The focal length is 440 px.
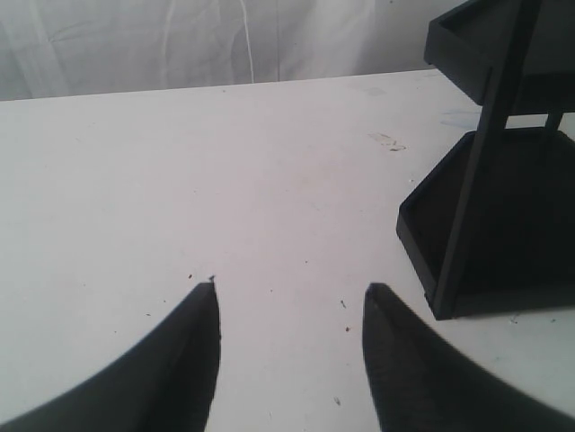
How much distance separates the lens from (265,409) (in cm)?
27.7

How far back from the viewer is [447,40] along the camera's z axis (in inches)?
12.39

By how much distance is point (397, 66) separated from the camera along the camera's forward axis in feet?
2.517

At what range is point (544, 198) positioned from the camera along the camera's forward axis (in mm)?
409

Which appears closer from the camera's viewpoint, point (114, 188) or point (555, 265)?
point (555, 265)

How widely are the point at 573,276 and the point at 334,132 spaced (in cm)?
32.3

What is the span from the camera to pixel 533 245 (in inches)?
14.18

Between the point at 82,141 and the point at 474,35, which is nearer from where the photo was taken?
the point at 474,35

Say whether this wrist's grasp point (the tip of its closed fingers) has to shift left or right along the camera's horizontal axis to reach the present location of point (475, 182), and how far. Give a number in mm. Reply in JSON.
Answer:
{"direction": "right", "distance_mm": 116}

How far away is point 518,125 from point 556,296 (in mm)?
291

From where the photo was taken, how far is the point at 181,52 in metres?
0.732

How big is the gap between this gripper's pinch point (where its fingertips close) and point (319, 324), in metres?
0.222

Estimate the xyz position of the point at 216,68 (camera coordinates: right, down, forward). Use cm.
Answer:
(-11.7, -21.5, 75.2)

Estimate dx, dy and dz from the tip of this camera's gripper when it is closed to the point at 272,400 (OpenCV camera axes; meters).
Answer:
(-0.010, 0.097, 0.162)

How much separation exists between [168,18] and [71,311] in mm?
508

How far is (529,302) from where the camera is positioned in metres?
0.330

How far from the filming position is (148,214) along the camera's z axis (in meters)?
0.447

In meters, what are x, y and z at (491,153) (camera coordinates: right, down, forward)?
(0.126, -0.026, 0.272)

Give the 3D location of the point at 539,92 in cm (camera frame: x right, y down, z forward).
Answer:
(14.7, -6.0, 25.9)

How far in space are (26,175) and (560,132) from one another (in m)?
0.601

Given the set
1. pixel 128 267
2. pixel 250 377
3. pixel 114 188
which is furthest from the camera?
pixel 114 188

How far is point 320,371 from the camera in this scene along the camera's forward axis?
0.978 ft

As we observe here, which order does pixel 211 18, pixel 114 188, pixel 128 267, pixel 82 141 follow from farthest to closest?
pixel 211 18
pixel 82 141
pixel 114 188
pixel 128 267

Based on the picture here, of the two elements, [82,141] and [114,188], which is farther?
[82,141]

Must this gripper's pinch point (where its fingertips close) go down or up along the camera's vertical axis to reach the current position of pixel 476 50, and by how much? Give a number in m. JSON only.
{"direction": "up", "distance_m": 0.122}

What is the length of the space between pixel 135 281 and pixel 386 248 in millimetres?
220

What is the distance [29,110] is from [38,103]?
2.4 cm
